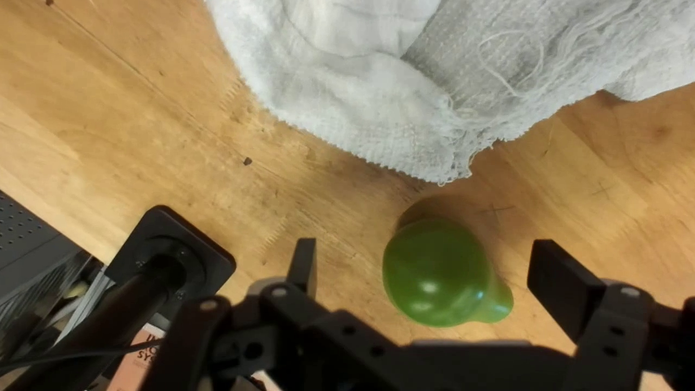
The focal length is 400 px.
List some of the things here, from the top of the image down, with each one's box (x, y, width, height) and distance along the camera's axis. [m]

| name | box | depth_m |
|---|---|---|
| white cloth | [206, 0, 489, 182] | 0.185 |
| gray perforated metal box | [0, 191, 88, 168] | 0.939 |
| black metal pole mount | [7, 206, 229, 185] | 0.285 |
| green pear | [383, 219, 130, 108] | 0.214 |

